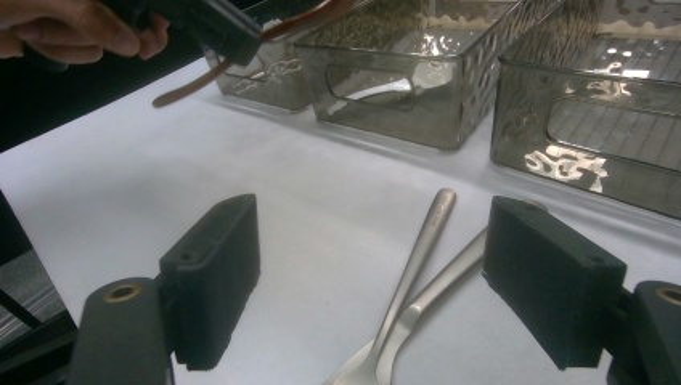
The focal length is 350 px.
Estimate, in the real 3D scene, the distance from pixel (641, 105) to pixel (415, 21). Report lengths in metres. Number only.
0.35
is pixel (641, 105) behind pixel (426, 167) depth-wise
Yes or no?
no
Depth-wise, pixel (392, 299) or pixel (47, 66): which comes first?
pixel (392, 299)
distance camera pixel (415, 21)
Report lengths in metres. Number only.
0.46
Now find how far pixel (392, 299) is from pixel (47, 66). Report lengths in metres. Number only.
0.26
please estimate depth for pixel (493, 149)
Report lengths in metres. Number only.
0.24
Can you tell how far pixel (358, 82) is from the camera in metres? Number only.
0.28
